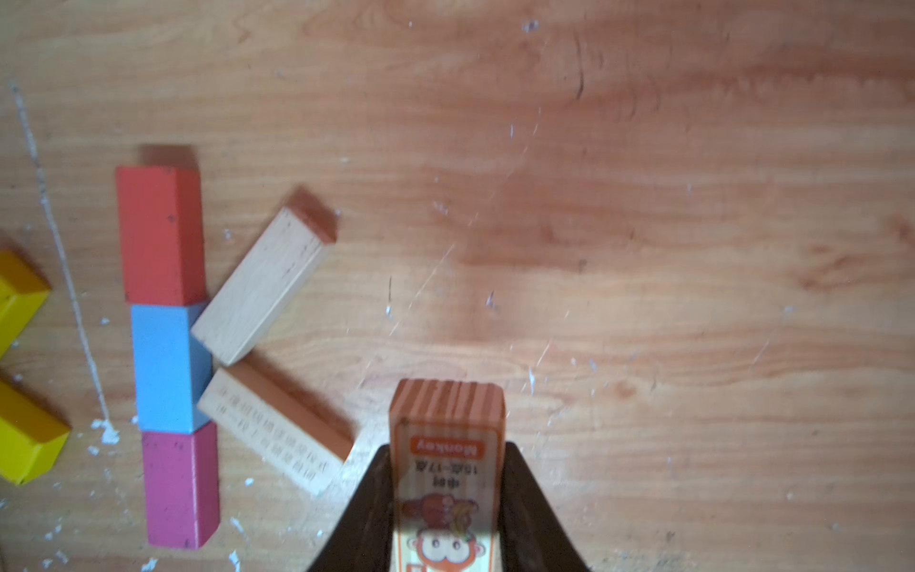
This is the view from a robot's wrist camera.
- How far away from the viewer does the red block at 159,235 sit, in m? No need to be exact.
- 0.15 m
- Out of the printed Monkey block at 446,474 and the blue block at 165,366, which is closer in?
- The printed Monkey block
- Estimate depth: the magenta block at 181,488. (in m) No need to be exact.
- 0.17 m
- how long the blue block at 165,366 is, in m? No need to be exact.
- 0.06 m
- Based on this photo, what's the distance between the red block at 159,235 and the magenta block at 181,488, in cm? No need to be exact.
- 12 cm
